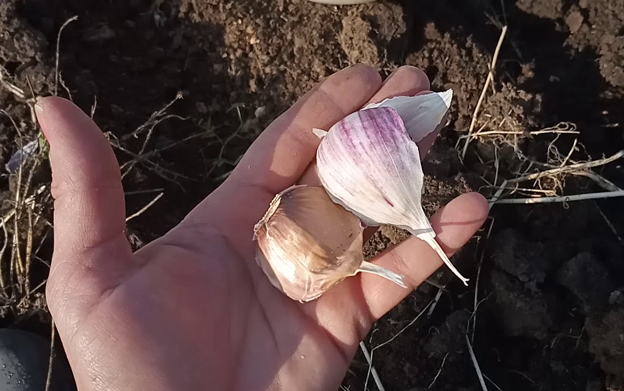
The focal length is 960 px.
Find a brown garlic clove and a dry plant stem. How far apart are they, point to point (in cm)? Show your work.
Brown garlic clove: at (310, 243), depth ~ 28.6 cm
Dry plant stem: at (484, 90), depth ~ 35.1 cm
Difference in the image plane ~ 8.3 cm
Depth difference = 35.1 - 28.6 = 6.5 cm
Total distance = sqrt(difference in the image plane**2 + depth difference**2) = sqrt(8.3**2 + 6.5**2) = 10.5 cm
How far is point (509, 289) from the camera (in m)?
0.336
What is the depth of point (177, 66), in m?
0.366
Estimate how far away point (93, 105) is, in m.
0.347
